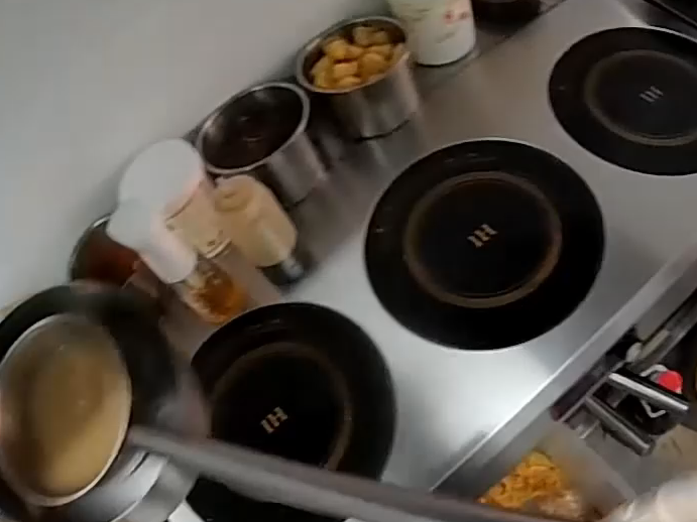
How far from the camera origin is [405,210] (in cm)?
77.9

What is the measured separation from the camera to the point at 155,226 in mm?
653

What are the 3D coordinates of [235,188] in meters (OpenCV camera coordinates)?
(-0.118, -0.076, 0.636)

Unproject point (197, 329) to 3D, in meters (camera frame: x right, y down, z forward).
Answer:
(-0.190, 0.081, 0.757)

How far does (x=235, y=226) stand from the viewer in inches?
25.41

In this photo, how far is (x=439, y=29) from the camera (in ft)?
2.66

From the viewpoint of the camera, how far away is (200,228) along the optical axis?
30.96 inches

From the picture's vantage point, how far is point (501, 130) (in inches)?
32.04

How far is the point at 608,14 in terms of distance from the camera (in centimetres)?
89.4

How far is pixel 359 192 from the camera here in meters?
0.89

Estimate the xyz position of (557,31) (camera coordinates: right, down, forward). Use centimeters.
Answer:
(31.1, -36.7, 88.3)

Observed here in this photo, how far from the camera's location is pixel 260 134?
825 mm
